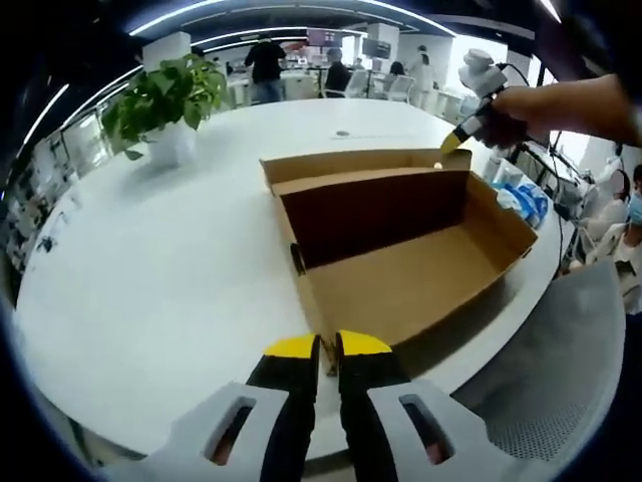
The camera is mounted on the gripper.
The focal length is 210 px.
how far away is the spot at pixel <179, 360> from the camera in this shot
Tell me briefly.

It's 15.7 cm away.

need distance the spot at pixel <505, 249> to the spot at pixel <360, 352>
Tell me briefly.

Roughly 28.9 cm in a straight line.

Depth reading at the spot at pixel <505, 249>? Tell me briefly.

The spot at pixel <505, 249> sits about 23.3 cm away.

What depth does the camera see the spot at pixel <360, 352> at? Tell me briefly.

The spot at pixel <360, 352> sits about 8.6 cm away.

Okay, how far behind the spot at pixel <270, 155> does the spot at pixel <304, 95> sit? Tell me briefly.

The spot at pixel <304, 95> is 210.1 cm farther back.

Can you measure the spot at pixel <288, 90> to the spot at pixel <304, 95>? Tell me briefly.

approx 25.2 cm

Straight-line distance, the spot at pixel <270, 155> to the spot at pixel <179, 360>? Tell me briefly.

That's roughly 44.0 cm.

the camera and the spot at pixel <288, 90> less than 200 cm apart?

no

